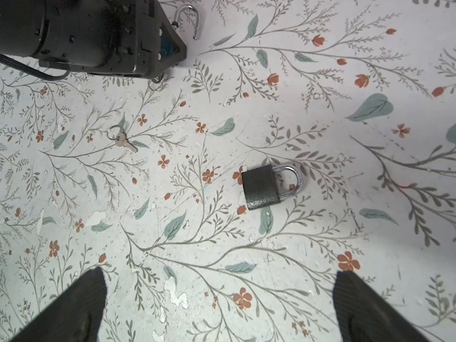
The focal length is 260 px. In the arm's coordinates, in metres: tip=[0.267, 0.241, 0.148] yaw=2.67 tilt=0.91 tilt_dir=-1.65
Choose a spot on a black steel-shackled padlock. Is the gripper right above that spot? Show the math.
Black steel-shackled padlock: pixel (262, 195)
Going straight down, the gripper lands at: (290, 260)
Gap right in the image ≈ -0.016 m
Gap up in the image ≈ 0.048 m
Image right, in the arm's axes = (cos(yaw), sin(yaw)) = (cos(2.67), sin(2.67)) = (-0.891, 0.454)
Image up, in the arm's axes = (-sin(yaw), cos(yaw)) = (-0.454, -0.891)
Move = gap right × image right + gap up × image up = -0.016 × (-0.891, 0.454) + 0.048 × (-0.454, -0.891) = (-0.008, -0.050) m
Target = tip + move = (0.267, 0.241) + (-0.008, -0.050) = (0.259, 0.191) m
Distance to move = √((-0.008)² + (-0.050)²) = 0.051 m
Lined up (within 0.02 m)? 0.051 ≥ 0.02, so no
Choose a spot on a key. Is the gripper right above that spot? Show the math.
Key: pixel (122, 142)
Going straight down, the gripper lands at: (290, 260)
Gap right in the image ≈ -0.190 m
Gap up in the image ≈ 0.120 m
Image right, in the arm's axes = (cos(yaw), sin(yaw)) = (cos(2.67), sin(2.67)) = (-0.891, 0.454)
Image up, in the arm's axes = (-sin(yaw), cos(yaw)) = (-0.454, -0.891)
Move = gap right × image right + gap up × image up = -0.190 × (-0.891, 0.454) + 0.120 × (-0.454, -0.891) = (0.115, -0.193) m
Target = tip + move = (0.267, 0.241) + (0.115, -0.193) = (0.382, 0.048) m
Distance to move = √(0.115² + (-0.193)²) = 0.225 m
Lined up (within 0.02 m)? 0.225 ≥ 0.02, so no
